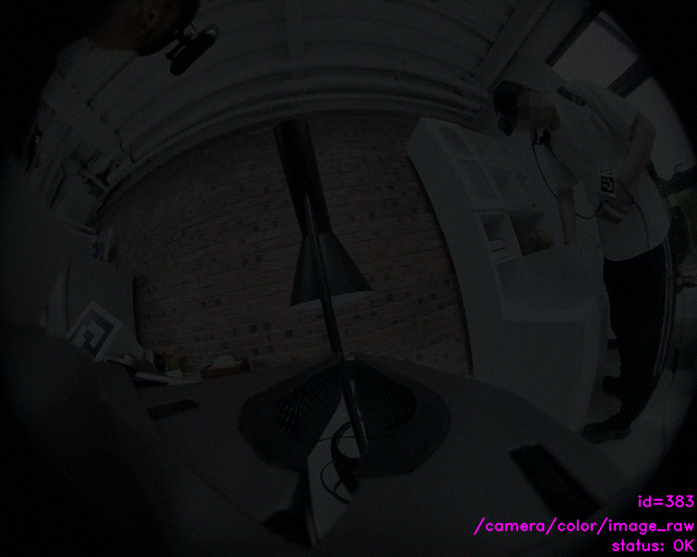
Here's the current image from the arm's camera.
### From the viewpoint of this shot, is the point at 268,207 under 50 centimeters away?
No

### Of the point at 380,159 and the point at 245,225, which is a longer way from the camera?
The point at 380,159

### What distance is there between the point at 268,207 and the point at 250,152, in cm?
53.8 centimeters

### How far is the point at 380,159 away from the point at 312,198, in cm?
106.4 centimeters

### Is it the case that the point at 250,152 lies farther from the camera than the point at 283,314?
Yes

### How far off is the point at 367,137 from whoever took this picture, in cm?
99.5 centimeters

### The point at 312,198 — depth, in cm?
20.0 centimeters

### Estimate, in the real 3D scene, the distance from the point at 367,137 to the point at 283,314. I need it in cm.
131.2 centimeters

